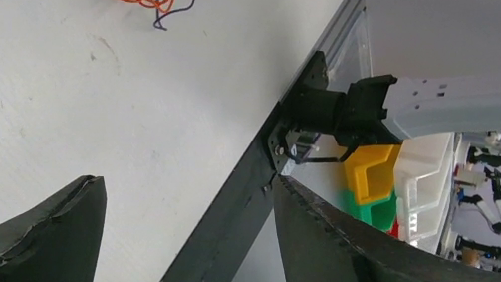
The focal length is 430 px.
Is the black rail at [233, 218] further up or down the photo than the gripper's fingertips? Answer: The black rail at [233, 218] is further down in the photo.
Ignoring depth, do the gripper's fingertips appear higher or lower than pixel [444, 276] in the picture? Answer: In the picture, the gripper's fingertips appear higher than pixel [444, 276].
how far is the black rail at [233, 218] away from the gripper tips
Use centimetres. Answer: About 40.2 centimetres from the black rail at [233, 218].
